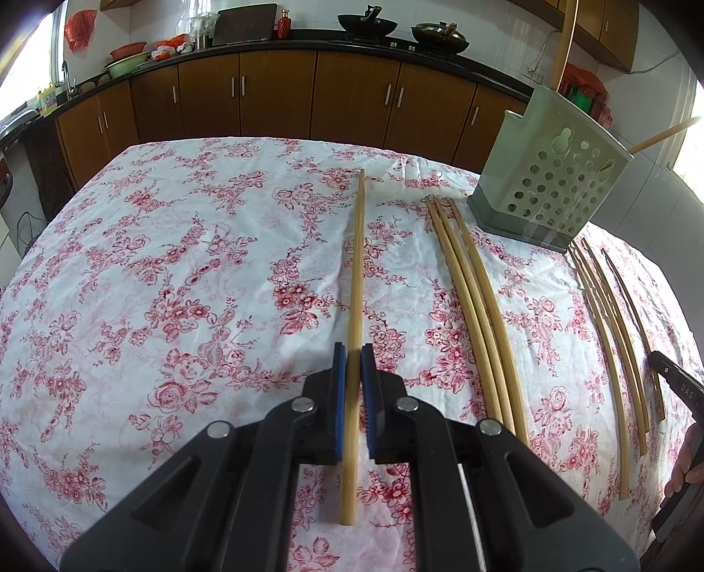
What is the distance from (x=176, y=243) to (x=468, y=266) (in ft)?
0.665

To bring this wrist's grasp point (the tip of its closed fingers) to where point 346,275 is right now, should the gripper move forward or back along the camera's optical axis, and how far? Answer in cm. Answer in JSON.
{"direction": "forward", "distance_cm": 2.9}

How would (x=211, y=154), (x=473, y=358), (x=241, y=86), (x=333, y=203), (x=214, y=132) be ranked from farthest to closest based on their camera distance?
1. (x=214, y=132)
2. (x=241, y=86)
3. (x=211, y=154)
4. (x=333, y=203)
5. (x=473, y=358)

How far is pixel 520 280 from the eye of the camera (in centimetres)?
18.2

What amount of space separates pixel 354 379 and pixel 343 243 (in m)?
0.093

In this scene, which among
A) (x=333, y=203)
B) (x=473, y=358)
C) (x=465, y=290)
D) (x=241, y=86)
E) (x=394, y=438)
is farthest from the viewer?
(x=241, y=86)

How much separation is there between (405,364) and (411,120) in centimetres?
128.8

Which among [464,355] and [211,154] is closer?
[464,355]

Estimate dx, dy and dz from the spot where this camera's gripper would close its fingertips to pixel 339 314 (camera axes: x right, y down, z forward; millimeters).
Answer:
(-5, -20, 11)

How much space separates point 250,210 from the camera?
18.7 cm

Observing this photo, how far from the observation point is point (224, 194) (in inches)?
7.70

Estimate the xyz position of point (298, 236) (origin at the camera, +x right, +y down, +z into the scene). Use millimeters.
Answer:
(-34, -33, 175)

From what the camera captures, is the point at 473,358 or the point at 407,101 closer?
the point at 473,358

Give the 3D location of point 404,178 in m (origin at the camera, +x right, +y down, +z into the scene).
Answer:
(0.053, -0.108, 0.250)

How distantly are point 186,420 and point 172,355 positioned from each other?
0.035m

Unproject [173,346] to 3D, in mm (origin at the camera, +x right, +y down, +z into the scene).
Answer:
(-90, 30, 114)

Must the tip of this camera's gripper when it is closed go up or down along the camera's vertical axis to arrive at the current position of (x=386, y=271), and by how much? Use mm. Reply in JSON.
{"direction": "up", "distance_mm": 45}

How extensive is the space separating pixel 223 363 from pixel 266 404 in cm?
2.9

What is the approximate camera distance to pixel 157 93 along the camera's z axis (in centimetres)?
89.2

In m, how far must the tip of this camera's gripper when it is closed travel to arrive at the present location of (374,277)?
0.053

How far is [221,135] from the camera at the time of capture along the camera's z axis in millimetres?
1150

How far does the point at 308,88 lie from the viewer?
0.978m

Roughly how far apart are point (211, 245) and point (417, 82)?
4.063 ft

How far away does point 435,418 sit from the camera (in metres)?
0.068

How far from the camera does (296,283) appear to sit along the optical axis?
151 mm

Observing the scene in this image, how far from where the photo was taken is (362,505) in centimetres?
8.4
